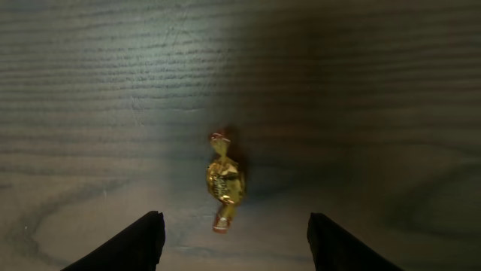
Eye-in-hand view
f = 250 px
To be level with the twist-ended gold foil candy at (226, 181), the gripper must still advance 3.2 centimetres.
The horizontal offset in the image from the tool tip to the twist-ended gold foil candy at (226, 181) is 1.0 centimetres to the left.
